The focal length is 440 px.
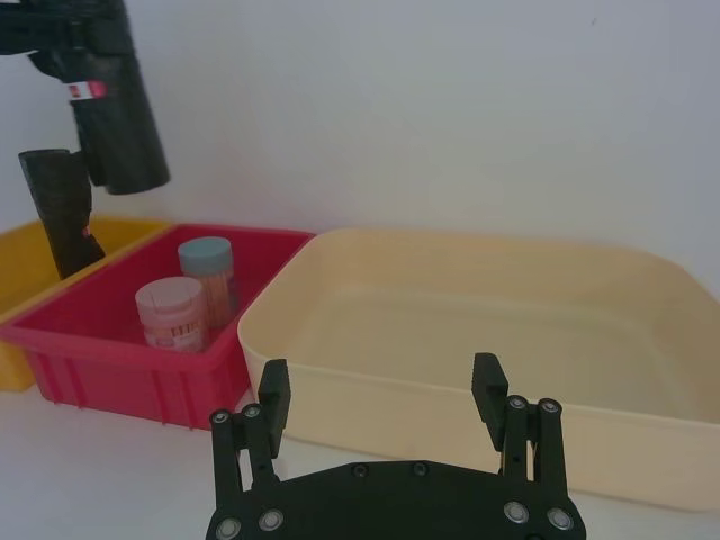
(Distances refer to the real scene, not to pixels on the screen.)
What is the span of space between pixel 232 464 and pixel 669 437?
0.802 ft

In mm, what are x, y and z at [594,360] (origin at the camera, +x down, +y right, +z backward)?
(84, 216, -408)

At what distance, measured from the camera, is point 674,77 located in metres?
0.367

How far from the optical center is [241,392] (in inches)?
14.10

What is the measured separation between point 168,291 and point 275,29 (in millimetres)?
288

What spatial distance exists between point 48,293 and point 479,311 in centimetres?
40.5

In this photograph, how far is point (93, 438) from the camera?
1.090 feet

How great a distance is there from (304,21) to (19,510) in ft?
1.512

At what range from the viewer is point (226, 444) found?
134mm

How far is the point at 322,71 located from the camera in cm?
45.3

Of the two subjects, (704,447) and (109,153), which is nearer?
(704,447)

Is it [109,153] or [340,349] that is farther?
[340,349]

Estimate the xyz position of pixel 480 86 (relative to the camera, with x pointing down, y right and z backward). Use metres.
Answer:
(-0.173, 0.112, -0.414)

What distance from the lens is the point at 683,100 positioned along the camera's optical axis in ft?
1.223

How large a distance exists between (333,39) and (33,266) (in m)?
0.431

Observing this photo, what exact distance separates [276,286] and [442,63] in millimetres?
260

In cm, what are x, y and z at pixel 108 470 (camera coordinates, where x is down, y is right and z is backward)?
(14.2, -17.9, -30.9)

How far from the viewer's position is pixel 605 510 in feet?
0.926

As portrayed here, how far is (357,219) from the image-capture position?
0.516 m

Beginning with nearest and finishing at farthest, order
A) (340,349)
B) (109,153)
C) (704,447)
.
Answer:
(704,447)
(109,153)
(340,349)

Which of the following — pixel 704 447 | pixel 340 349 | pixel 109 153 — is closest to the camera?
pixel 704 447

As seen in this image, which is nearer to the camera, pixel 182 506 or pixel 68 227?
pixel 182 506

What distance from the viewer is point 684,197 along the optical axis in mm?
410
